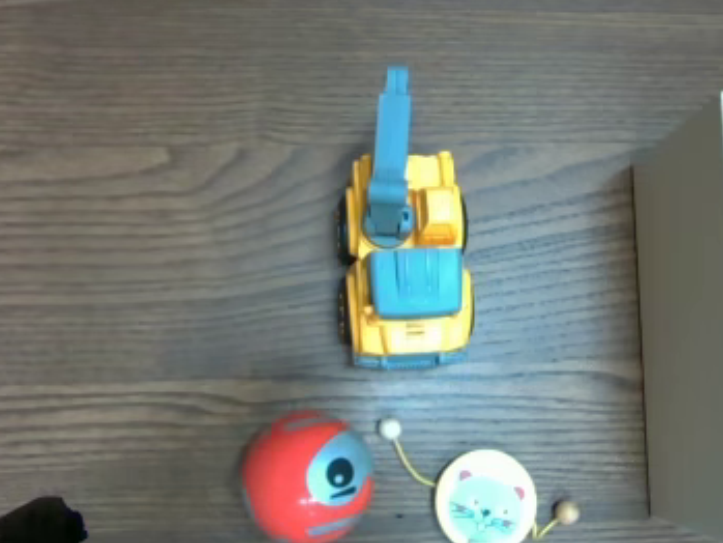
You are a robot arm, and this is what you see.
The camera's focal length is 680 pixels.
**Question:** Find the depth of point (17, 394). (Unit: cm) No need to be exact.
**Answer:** 34 centimeters.

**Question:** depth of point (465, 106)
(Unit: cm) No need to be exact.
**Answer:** 37 centimeters.

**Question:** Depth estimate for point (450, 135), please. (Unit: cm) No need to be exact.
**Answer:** 37 centimeters.

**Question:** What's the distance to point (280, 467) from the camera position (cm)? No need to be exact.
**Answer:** 28 centimeters.

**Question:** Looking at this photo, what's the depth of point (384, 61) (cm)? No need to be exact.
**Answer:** 38 centimeters.

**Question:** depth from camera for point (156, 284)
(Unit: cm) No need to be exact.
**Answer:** 35 centimeters.

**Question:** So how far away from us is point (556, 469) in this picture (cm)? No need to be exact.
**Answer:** 34 centimeters.

